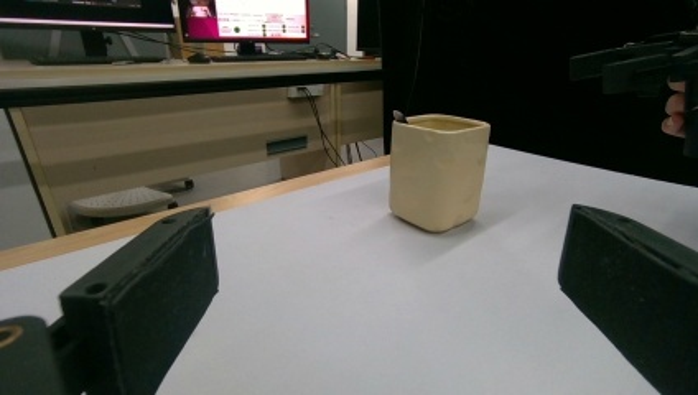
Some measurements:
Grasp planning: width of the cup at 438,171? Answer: ~3.9 inches.
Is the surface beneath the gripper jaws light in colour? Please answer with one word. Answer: Yes.
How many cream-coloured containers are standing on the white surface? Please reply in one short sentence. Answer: There is one cream-coloured container on the white surface.
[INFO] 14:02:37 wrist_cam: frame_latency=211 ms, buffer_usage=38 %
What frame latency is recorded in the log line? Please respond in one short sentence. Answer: The recorded frame latency is 211 ms.
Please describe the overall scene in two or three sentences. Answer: A cream-coloured, rounded-square container stands on a white tabletop, with the dark jaws of a gripper visible on either side of the foreground. Behind it is a desk with screens and hanging cables, along with a pale stool seat. A large black area fills the upper right, where part of a hand and a dark mechanical object can be seen.
